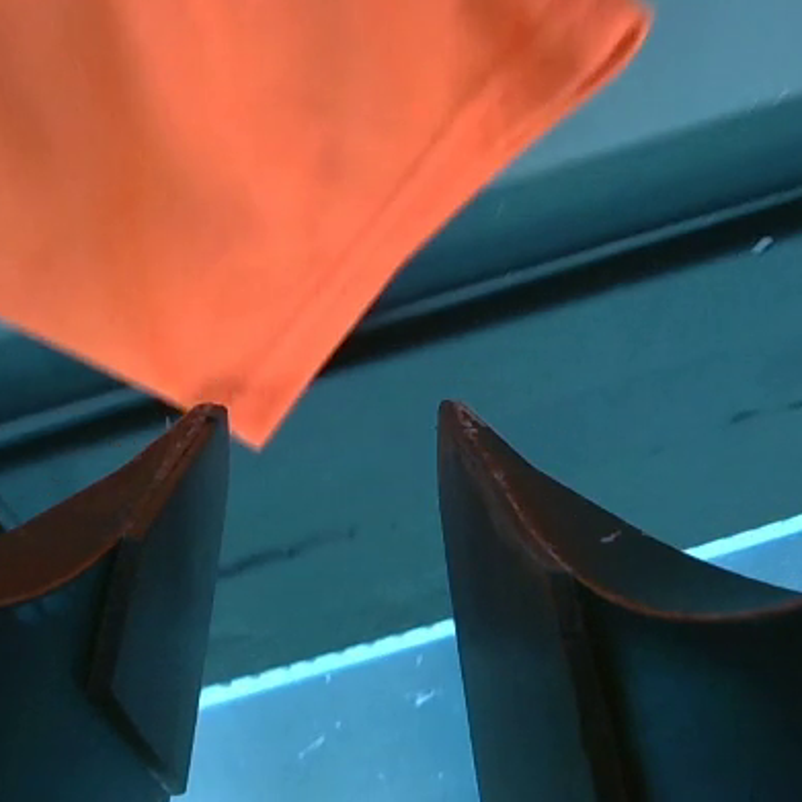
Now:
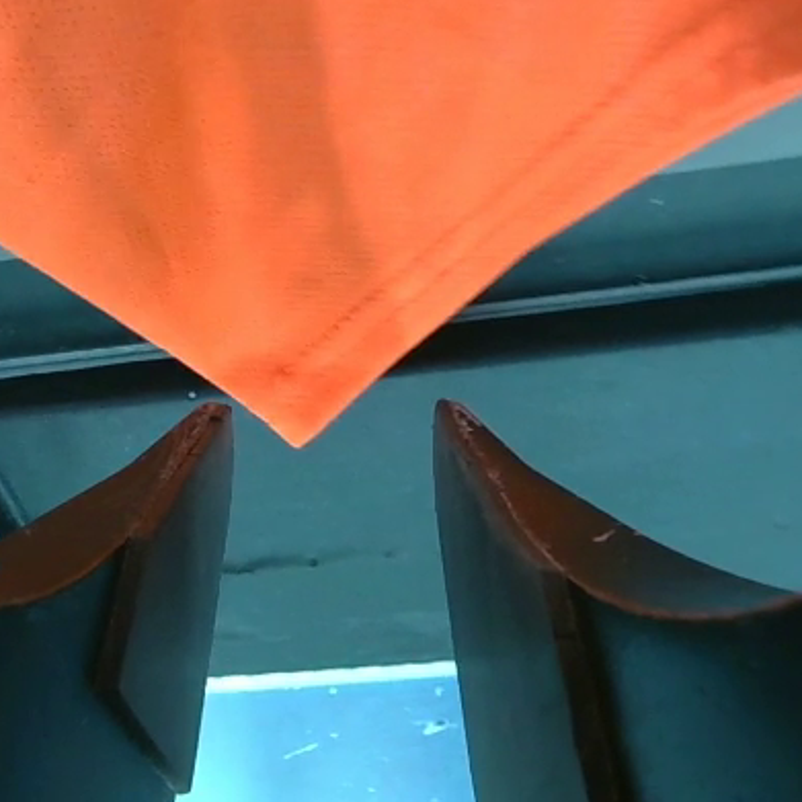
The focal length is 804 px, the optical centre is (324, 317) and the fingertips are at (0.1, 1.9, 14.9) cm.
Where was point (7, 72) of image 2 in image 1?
out of view
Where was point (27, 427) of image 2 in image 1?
[33, 474]
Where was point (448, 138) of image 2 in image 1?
[329, 184]
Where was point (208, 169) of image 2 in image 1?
[154, 234]
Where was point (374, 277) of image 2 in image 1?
[293, 300]
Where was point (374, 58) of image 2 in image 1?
[266, 135]
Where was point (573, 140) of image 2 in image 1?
[420, 172]
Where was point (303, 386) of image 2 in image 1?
[256, 394]
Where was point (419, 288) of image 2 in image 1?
[331, 301]
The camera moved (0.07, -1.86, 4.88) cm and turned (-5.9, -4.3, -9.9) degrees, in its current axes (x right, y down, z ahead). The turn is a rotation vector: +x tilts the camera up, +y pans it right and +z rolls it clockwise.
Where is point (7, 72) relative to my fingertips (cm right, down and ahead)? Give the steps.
In image 1: out of view, so can't triangulate
Depth by eye ≈ 13.4 cm
Right of the camera = (x - centre x) · depth / focal length = (7 - 324) · 13.4 / 804 = -5.3 cm
Down from the camera = (y - centre y) · depth / focal length = (72 - 317) · 13.4 / 804 = -4.1 cm
From the fingertips = (right, down, depth) - fingertips = (-5.3, -4.1, 13.4) - (0.1, 1.9, 14.9) = (-5.4, -6.0, -1.5) cm
Would closing now pinch that exact spot? no
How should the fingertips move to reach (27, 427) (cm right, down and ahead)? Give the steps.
In image 1: (33, 474)
Lens distortion: small
Without the rotation = (33, 474) rotated by (5.9, 4.3, 9.9) degrees = (88, 342)
Parallax in y = 342 - 427 = -85 px
Pixels from centre = 342 - 317 = 25 px
Depth = (focal length · move down - pixels from centre · move ahead) / parallax = (804 · (-1.86) - 25 · 4.88) / (-85) = (-1495.44 - 122) / (-85) = -1617.44 / (-85) = 19.0 cm
Right of the camera = (x - centre x) · depth / focal length = (27 - 324) · 19.0 / 804 = -7.0 cm
Down from the camera = (y - centre y) · depth / focal length = (427 - 317) · 19.0 / 804 = 2.6 cm
From the fingertips = (right, down, depth) - fingertips = (-7.0, 2.6, 19.0) - (0.1, 1.9, 14.9) = (-7.1, 0.7, 4.1) cm
Would closing now pinch that exact spot? no
